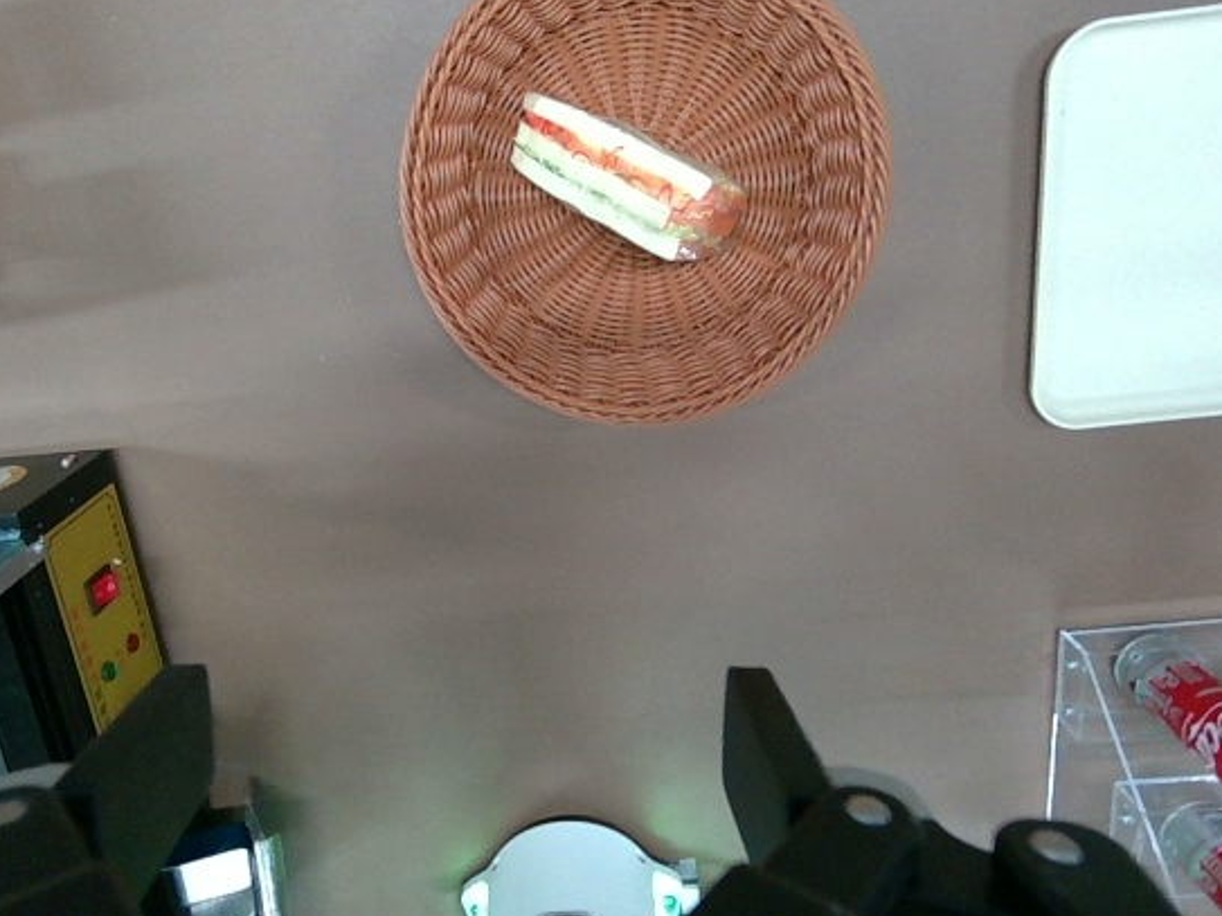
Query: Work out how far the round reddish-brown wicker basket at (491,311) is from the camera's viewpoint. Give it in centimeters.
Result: Approximately 57.5 centimeters
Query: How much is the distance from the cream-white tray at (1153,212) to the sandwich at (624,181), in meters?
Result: Approximately 0.367 meters
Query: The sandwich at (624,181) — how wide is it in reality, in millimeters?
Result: Approximately 53 millimeters
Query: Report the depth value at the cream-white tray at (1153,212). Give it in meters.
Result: Approximately 0.567 meters
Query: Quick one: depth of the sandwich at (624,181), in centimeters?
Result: Approximately 47.7 centimeters
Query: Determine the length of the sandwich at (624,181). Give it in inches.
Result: Approximately 5.7 inches
